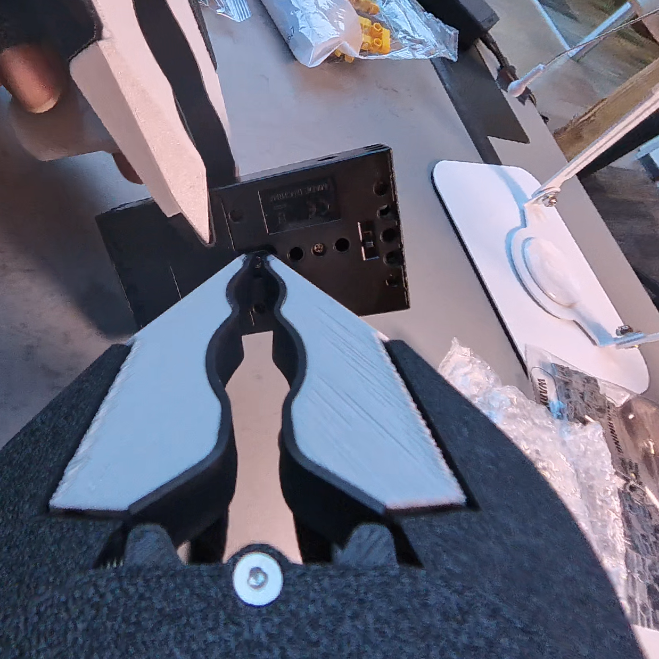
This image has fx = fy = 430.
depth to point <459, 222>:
35.2 centimeters.
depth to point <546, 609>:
6.0 centimeters.
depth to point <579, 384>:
33.4 centimeters.
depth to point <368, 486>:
7.0 centimeters.
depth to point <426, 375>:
9.3 centimeters.
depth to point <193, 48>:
14.6 centimeters.
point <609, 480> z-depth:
24.9 centimeters.
